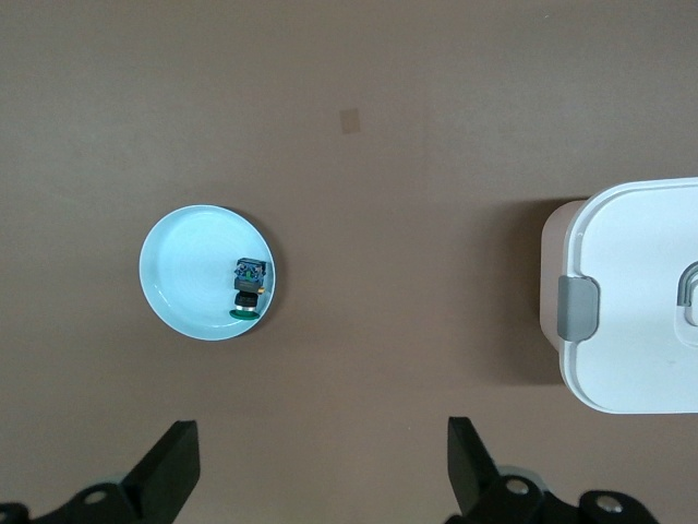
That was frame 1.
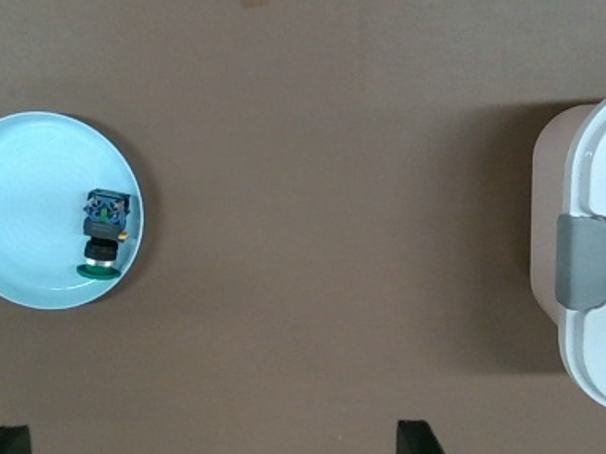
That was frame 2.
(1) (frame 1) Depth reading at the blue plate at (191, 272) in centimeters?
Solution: Looks like 57.7 cm.
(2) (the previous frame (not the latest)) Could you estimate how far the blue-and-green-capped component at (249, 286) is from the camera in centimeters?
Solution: About 55.0 cm from the camera.
